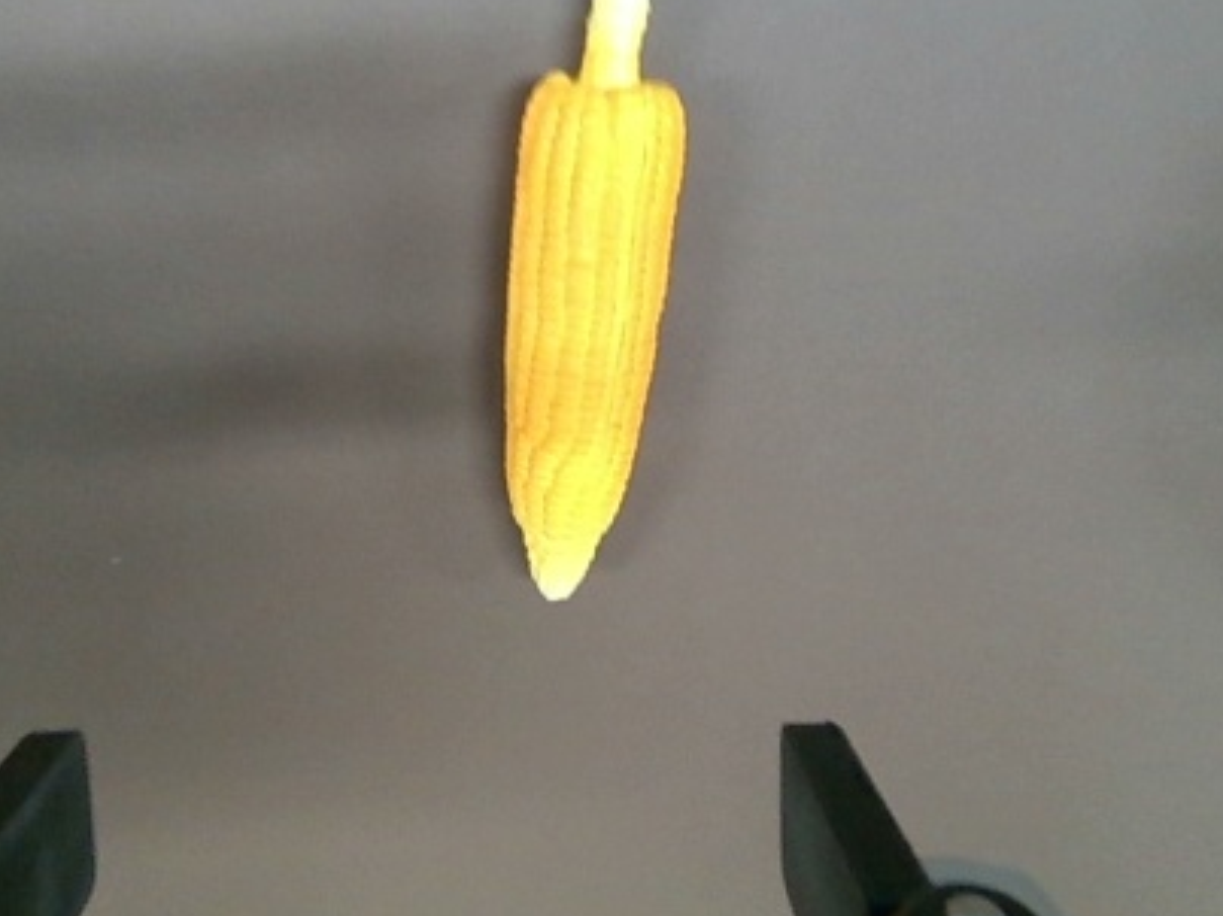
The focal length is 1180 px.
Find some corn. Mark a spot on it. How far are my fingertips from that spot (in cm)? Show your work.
Where the fingertips would meet: pixel (439, 741), depth ~ 16.4 cm
Corn: pixel (602, 150), depth ~ 34.3 cm
Ahead = object depth - fingertip depth = 34.3 - 16.4 = 17.9 cm
Right of the fingertips ~ 3.6 cm
Down from the fingertips ~ -10.8 cm
Straight-line distance = sqrt(ahead**2 + right**2 + down**2) = sqrt(17.9**2 + 3.6**2 + (-10.8)**2) = 21.2 cm
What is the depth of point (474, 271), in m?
0.391
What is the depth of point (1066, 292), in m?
0.391
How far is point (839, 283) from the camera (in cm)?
39.2
